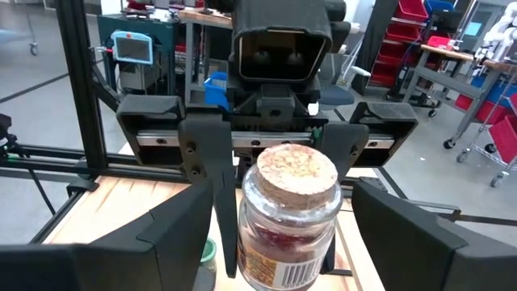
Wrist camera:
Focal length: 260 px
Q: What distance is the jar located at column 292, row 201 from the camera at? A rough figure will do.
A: Looks like 4 inches.
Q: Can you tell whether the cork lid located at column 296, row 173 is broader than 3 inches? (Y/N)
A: N
